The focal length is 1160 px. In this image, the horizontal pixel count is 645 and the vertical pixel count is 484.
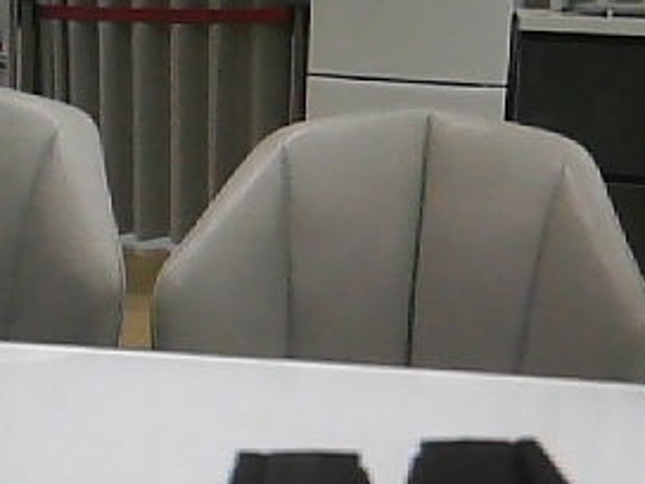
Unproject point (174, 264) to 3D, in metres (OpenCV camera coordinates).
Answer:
(-0.144, 0.022, 1.141)

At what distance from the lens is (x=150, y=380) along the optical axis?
868mm

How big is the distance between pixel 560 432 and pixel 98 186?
1.953 ft

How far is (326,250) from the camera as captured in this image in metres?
1.200

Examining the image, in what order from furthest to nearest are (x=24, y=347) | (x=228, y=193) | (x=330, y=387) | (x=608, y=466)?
(x=228, y=193) → (x=24, y=347) → (x=330, y=387) → (x=608, y=466)

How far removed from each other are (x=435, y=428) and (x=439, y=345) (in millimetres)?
397

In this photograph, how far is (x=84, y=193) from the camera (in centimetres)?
118.4

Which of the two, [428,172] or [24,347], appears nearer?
[24,347]

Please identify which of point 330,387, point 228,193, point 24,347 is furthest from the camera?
point 228,193

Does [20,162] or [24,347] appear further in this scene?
[20,162]

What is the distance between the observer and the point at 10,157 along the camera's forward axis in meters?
1.224

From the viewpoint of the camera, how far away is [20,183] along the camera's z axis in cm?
121.5

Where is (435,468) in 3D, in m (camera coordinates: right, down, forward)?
(0.011, 0.022, 0.114)

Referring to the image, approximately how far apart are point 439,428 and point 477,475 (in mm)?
698

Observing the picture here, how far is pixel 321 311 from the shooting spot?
3.928 ft

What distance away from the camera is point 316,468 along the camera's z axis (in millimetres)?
112

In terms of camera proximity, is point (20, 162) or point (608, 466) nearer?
point (608, 466)

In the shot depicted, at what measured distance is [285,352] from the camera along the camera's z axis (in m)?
1.190

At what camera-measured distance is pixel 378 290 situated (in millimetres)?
1205

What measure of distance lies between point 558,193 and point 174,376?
0.458 m

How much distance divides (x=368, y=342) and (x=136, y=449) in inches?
19.02

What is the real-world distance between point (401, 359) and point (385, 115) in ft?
0.859

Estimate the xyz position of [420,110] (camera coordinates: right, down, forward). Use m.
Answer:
(0.107, -0.143, 1.263)
